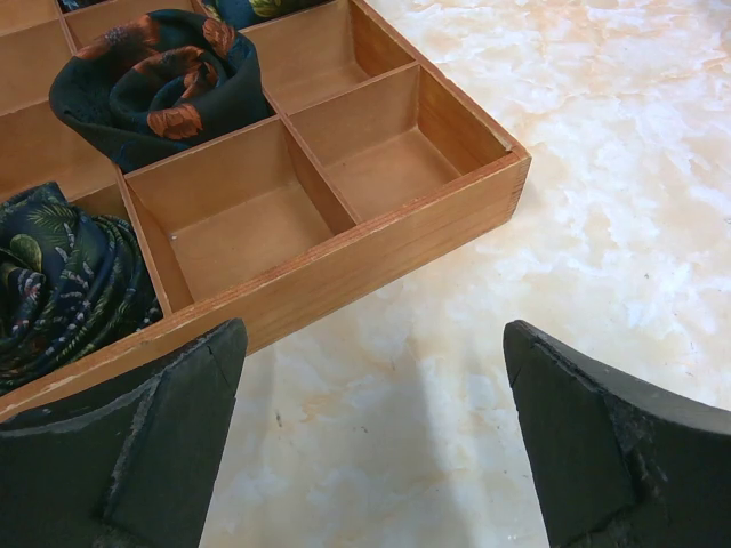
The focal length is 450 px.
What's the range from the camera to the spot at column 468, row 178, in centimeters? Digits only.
19.7

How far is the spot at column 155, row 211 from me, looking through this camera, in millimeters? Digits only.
228

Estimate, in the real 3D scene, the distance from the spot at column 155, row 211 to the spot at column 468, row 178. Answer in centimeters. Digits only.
15.8

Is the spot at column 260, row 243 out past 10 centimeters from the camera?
Yes

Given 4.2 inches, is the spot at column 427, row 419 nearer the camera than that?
No

